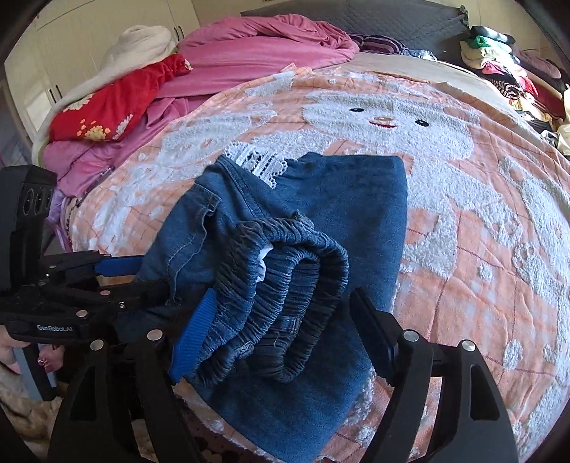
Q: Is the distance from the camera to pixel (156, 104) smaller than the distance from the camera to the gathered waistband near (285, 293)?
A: no
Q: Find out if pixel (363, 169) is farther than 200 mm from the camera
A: no
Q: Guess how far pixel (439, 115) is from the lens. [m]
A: about 0.270 m
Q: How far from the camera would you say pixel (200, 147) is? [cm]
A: about 34.7 cm
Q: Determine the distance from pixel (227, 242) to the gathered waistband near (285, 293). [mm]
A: about 50 mm
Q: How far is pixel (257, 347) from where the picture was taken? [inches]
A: about 4.3 in
